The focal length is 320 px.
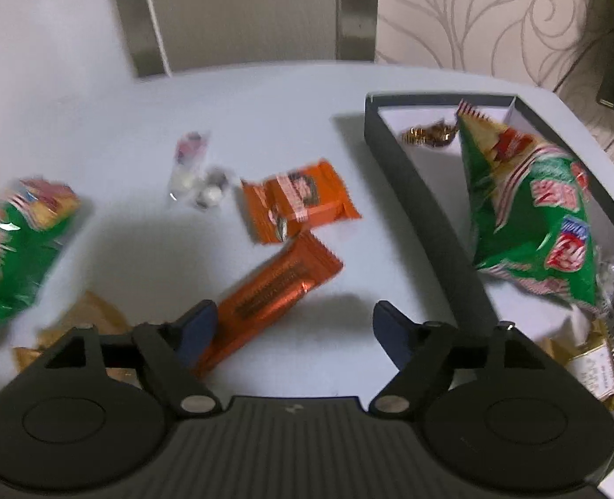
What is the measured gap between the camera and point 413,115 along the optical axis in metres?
0.259

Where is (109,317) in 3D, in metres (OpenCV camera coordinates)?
(-0.118, 0.042, 0.168)

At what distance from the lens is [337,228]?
0.718 ft

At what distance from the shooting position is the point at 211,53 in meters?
0.431

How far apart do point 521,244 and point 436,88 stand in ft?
0.898

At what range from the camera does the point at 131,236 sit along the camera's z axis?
8.62 inches

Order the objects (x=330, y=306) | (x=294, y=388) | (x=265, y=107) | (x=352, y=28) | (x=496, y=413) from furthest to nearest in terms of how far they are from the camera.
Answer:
(x=352, y=28)
(x=265, y=107)
(x=330, y=306)
(x=294, y=388)
(x=496, y=413)

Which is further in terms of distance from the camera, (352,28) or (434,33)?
(434,33)

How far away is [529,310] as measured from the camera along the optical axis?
176 mm

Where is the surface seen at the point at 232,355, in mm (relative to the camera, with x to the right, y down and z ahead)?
(-40, 58, 171)

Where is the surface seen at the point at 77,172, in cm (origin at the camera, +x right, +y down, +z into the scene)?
(-23.2, -7.5, 26.7)

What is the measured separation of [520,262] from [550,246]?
0.070 ft

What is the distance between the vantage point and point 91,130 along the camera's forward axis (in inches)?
12.32

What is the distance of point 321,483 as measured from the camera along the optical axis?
40 mm

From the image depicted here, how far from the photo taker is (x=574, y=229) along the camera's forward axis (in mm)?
136

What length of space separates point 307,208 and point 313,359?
0.090 metres

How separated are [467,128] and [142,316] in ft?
0.794

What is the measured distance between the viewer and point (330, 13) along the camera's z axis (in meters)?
0.377

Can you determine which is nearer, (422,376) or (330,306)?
(422,376)

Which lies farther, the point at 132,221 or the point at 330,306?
the point at 132,221

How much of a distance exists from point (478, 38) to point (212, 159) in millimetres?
495

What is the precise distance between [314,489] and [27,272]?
0.229 metres

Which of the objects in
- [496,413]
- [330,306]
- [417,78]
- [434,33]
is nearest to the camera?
[496,413]
